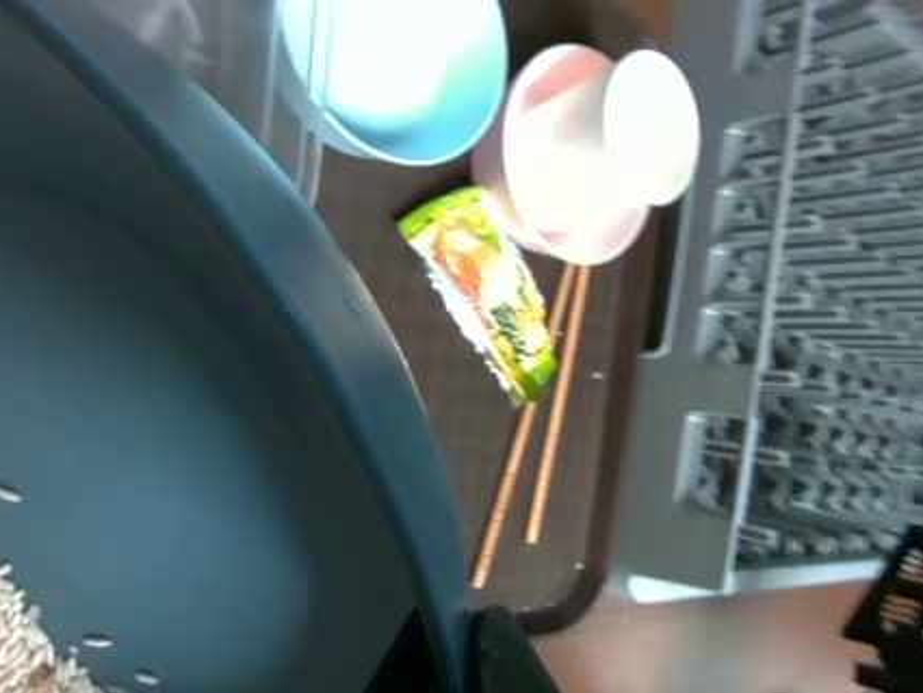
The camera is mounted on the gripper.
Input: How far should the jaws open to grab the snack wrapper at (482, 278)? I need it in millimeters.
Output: about 52 mm
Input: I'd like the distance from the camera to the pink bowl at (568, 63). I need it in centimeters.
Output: about 39.2 cm
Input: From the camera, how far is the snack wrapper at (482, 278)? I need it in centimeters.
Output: about 40.6 cm
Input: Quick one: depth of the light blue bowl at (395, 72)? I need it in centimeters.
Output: about 36.9 cm
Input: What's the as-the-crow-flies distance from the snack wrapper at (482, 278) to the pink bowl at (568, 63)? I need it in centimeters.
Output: about 12.8 cm
